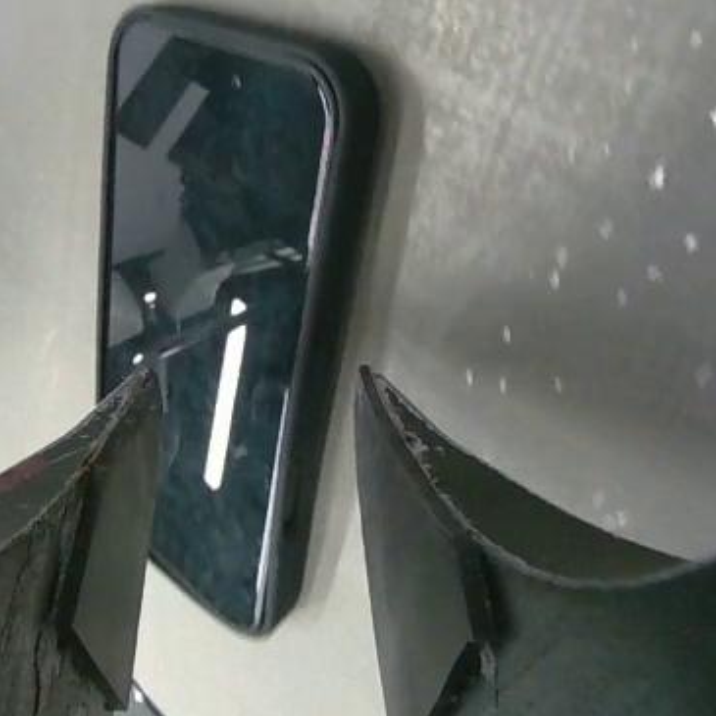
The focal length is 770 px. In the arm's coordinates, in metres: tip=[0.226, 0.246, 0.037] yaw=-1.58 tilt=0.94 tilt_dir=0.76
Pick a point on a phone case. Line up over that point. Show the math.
Phone case: pixel (346, 81)
Where the gripper would land: (312, 368)
Error right in the picture ≈ 0.006 m
Error up in the picture ≈ 0.057 m
Picture right, in the arm's axes = (cos(yaw), sin(yaw)) = (cos(-1.58), sin(-1.58)) = (-0.009, -1.000)
Picture up, in the arm's axes = (-sin(yaw), cos(yaw)) = (1.000, -0.009)
Move = error right * picture right + error up * picture up = 0.006 * (-0.009, -1.000) + 0.057 * (1.000, -0.009) = (0.057, -0.007) m
New position = tip + move = (0.226, 0.246) + (0.057, -0.007) = (0.283, 0.239) m
Length of the move = sqrt(0.057^2 + (-0.007)^2) = 0.057 m
Lined up already (within 0.02 m)? 0.057 >= 0.02, so no
